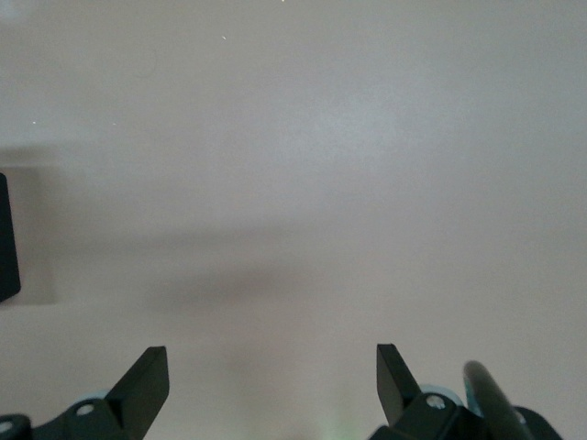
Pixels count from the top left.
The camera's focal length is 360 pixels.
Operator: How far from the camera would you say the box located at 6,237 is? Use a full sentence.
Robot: The box located at 6,237 has a depth from the camera of 0.614 m.
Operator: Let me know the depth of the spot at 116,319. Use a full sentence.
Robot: The z-distance from the camera to the spot at 116,319 is 0.662 m.
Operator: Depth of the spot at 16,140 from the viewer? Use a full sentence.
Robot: The camera is separated from the spot at 16,140 by 0.616 m.
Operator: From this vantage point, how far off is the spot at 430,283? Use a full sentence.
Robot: Along the camera's viewing axis, the spot at 430,283 is 0.645 m out.
